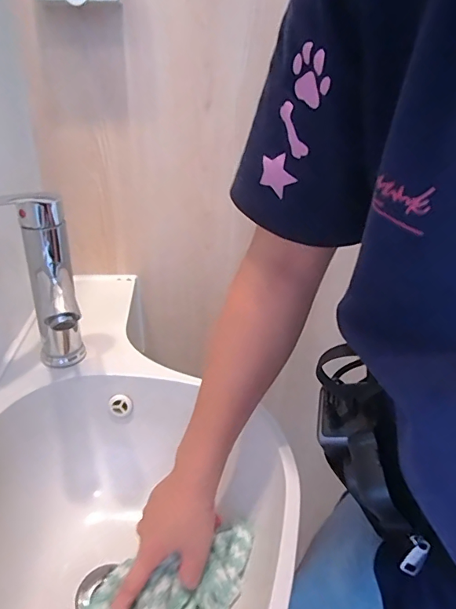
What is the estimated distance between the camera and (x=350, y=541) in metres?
0.49

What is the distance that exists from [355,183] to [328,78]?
59mm

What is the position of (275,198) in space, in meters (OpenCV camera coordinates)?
(0.030, -0.070, 0.300)

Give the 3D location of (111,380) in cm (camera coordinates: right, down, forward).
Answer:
(-13.3, 8.5, 49.5)

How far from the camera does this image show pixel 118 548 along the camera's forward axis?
45.0 cm

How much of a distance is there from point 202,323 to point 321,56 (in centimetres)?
55.2

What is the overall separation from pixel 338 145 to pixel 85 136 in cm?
45.5

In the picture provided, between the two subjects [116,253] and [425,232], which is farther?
[116,253]

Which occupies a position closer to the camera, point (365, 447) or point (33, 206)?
point (365, 447)

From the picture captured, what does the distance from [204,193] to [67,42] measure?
0.25 metres

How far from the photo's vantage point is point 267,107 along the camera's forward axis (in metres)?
0.29

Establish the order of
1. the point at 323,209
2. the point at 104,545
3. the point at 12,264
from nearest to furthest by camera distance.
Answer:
the point at 323,209 → the point at 104,545 → the point at 12,264

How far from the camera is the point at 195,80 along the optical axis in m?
0.59

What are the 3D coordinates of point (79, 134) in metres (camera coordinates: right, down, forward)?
(-0.203, -0.232, 0.597)

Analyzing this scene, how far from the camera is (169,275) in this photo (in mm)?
716

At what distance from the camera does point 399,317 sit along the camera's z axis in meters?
0.22

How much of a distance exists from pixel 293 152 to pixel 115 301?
47.5 centimetres

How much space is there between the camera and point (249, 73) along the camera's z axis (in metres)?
0.59

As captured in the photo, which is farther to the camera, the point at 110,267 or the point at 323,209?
the point at 110,267

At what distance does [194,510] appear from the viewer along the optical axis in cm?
38.3

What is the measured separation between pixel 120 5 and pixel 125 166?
0.19 m

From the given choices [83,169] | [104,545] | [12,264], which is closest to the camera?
[104,545]

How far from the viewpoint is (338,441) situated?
0.35 m
